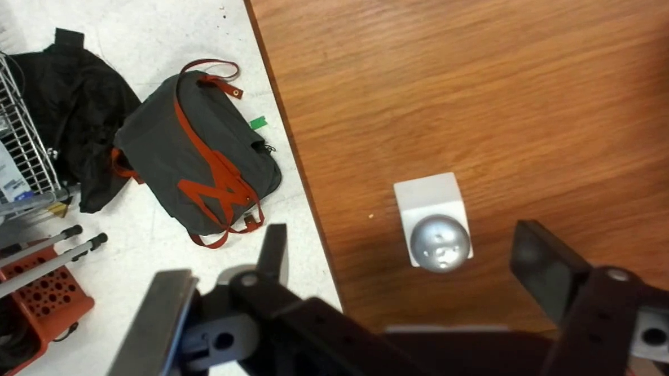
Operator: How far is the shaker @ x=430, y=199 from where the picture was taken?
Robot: I'd estimate 21.1 cm.
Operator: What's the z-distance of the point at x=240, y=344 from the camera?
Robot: Estimated at 11.3 cm.
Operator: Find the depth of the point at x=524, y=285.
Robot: Approximately 15.4 cm.
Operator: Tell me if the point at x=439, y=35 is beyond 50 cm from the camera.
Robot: No
